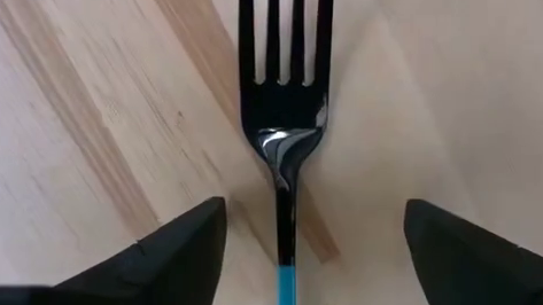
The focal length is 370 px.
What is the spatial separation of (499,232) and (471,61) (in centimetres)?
5.5

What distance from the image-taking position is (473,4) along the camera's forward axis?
0.11 meters

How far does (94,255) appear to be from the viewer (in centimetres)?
11.4

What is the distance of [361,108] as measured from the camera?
11.2cm

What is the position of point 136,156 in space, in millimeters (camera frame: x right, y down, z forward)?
(-40, 1, 113)

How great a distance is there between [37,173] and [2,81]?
2.8cm

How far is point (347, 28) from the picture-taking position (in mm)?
110

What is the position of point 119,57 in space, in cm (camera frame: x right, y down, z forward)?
(-4.4, -2.8, 11.1)

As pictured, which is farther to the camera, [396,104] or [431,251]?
[396,104]

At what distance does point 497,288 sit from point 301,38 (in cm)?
7.9

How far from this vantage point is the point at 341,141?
4.43 inches

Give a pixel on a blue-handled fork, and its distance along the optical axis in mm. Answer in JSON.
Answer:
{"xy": [285, 162], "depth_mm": 110}

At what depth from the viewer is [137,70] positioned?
0.11 metres

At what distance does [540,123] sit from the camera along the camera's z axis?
11.2cm

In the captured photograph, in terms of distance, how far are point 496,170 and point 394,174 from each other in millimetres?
33

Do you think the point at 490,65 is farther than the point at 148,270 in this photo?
Yes

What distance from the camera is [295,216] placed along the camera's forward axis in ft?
0.37

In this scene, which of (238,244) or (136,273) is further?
(238,244)
